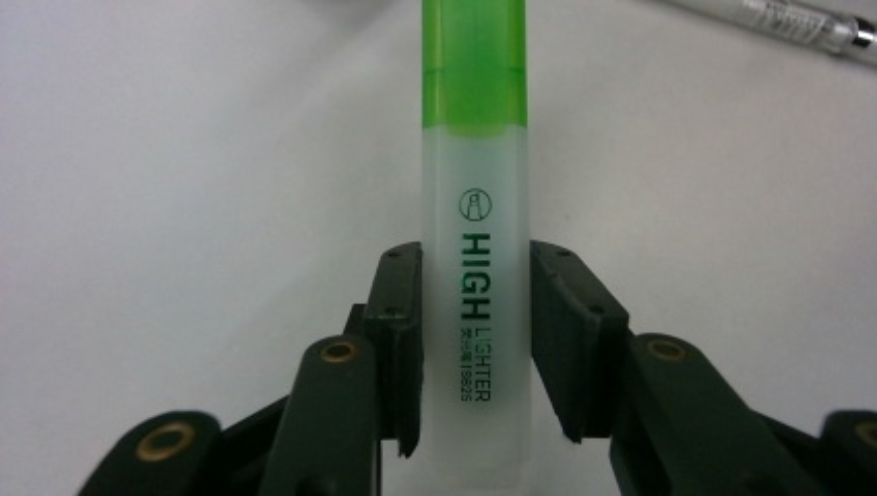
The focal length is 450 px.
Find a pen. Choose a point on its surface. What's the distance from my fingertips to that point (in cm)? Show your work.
Where the fingertips would meet: pixel (476, 278), depth ≈ 11.4 cm
Pen: pixel (476, 236), depth ≈ 8.4 cm
Forward = object depth − fingertip depth = 8.4 − 11.4 = -3.0 cm
Right of the fingertips ≈ -0.2 cm
Down from the fingertips ≈ -1.0 cm
Straight-line distance = √(forward² + right² + down²) = √((-3.0)² + (-0.2)² + (-1.0)²) = 3.2 cm
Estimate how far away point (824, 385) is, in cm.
13.1
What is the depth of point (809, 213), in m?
0.146
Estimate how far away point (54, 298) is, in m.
0.150
